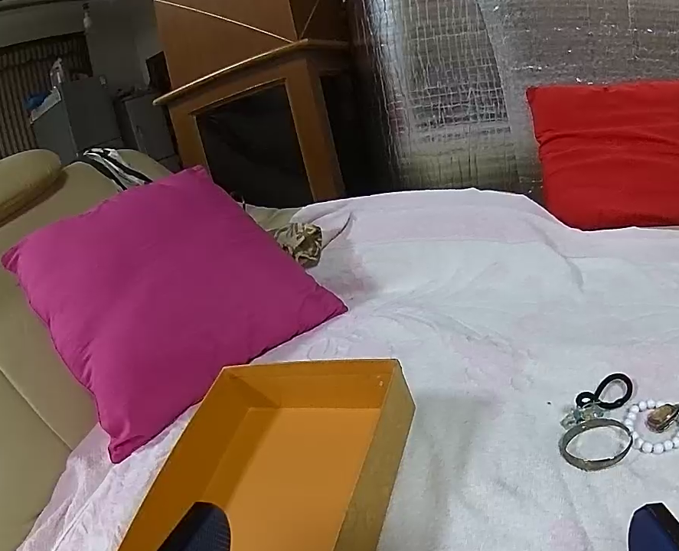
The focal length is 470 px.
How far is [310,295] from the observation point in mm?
704

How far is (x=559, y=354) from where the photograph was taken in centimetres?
45.7

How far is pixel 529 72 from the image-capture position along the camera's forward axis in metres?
1.023

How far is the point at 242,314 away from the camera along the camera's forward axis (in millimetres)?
629

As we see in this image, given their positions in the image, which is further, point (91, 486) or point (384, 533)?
point (91, 486)

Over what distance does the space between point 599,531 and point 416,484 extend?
0.155m

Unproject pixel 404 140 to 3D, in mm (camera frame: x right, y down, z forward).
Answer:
(162, -369, 1233)

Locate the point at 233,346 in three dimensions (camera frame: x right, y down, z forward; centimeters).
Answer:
(-14.1, 8.9, 61.0)

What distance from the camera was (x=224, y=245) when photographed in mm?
675

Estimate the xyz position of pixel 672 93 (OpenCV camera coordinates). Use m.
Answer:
(0.740, -0.481, 0.853)

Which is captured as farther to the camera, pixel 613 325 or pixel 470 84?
pixel 470 84

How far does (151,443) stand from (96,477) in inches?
3.51

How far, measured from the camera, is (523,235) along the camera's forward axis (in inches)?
28.09

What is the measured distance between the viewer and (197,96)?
1.107m

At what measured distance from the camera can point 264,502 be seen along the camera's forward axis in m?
0.383

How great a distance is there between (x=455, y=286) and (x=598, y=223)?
1.304 feet

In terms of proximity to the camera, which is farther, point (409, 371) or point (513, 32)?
point (513, 32)

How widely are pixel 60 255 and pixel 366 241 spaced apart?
499 mm

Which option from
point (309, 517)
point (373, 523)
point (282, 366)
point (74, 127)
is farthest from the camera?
point (74, 127)

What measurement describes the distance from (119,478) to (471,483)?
416 mm

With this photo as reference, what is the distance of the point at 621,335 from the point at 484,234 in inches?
12.90

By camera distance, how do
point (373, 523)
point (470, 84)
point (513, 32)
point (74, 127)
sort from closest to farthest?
point (373, 523) < point (513, 32) < point (470, 84) < point (74, 127)

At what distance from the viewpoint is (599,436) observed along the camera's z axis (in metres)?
0.345
